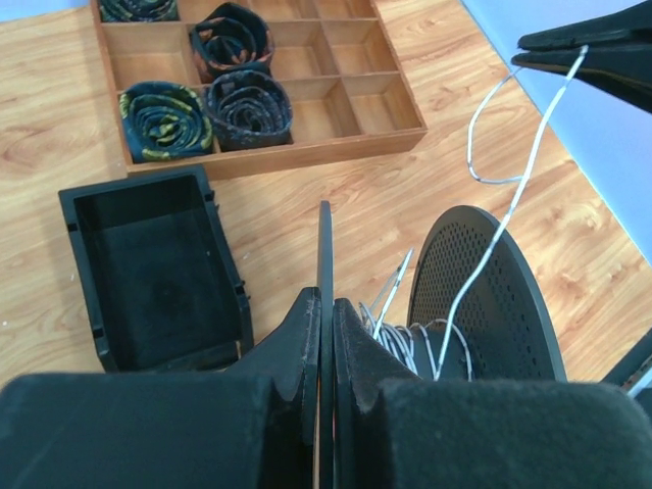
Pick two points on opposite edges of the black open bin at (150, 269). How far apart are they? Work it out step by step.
True size: about 11.8 cm
Edge pixels: (83, 293), (232, 256)
Apparent size = sqrt((232 - 83)^2 + (293 - 256)^2) = 154 px
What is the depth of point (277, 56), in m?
0.563
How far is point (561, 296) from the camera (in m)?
0.584
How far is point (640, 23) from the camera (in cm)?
14.7
